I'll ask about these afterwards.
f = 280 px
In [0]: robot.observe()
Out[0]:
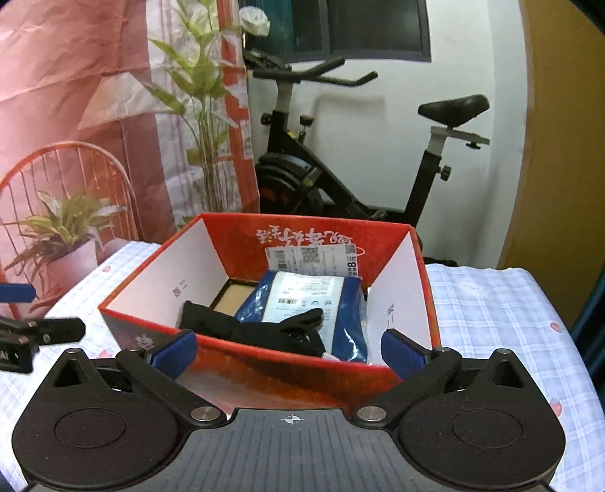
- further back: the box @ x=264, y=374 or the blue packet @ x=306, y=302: blue packet
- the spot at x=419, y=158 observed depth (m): 1.052
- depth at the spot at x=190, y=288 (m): 0.367
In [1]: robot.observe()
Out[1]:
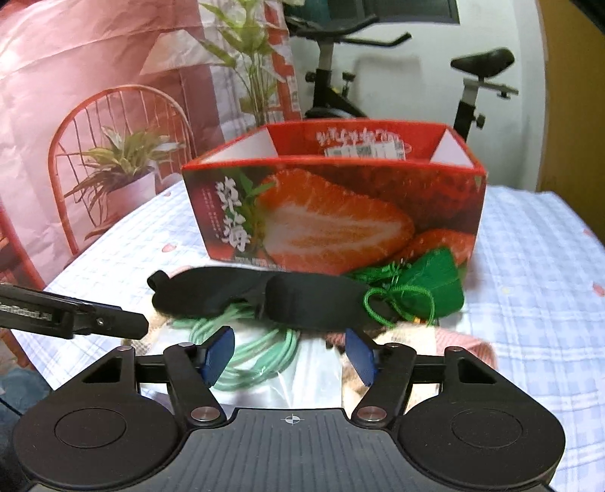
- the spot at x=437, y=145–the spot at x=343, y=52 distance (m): 1.119
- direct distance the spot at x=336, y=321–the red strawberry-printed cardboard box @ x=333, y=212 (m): 0.104
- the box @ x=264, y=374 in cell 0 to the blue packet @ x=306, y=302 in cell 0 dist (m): 0.151
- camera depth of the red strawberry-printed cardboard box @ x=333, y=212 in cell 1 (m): 0.252
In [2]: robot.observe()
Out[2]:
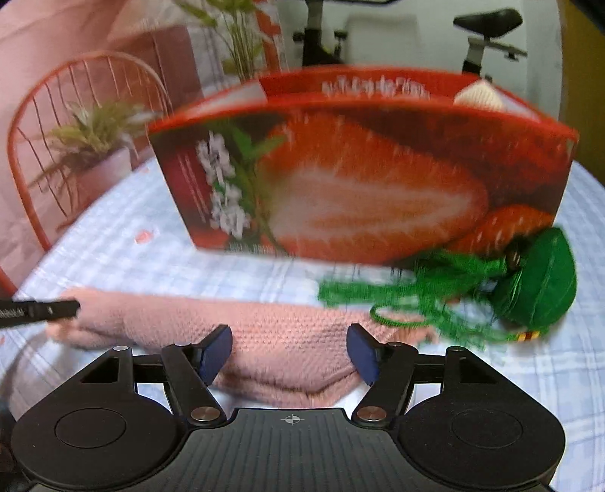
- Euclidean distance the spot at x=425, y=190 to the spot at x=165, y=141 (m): 0.188
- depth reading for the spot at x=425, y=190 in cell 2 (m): 0.154
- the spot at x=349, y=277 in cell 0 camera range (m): 0.394
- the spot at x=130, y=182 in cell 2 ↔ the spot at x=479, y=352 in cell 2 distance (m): 0.579
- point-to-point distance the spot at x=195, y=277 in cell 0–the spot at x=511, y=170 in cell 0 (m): 0.897
